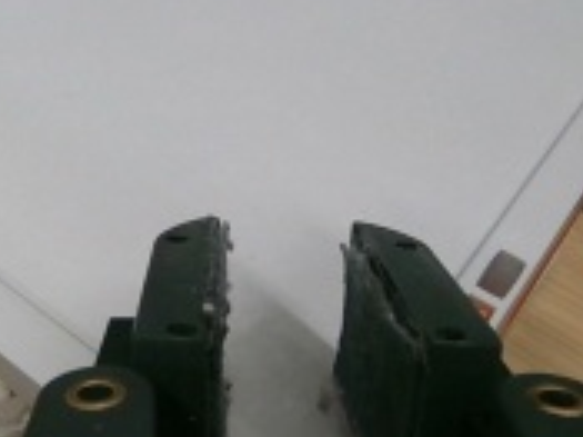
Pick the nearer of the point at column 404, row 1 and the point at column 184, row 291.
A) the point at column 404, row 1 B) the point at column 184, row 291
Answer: B)
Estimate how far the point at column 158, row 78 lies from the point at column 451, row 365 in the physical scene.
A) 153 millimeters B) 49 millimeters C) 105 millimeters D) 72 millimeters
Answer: C)
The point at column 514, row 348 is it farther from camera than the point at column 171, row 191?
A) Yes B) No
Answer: A)
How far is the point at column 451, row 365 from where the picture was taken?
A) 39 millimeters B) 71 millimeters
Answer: B)
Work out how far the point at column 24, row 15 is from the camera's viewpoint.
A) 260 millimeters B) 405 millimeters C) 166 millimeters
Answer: C)
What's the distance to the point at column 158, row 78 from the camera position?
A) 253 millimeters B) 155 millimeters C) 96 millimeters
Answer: B)
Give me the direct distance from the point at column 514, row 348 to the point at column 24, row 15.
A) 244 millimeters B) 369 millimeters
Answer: A)
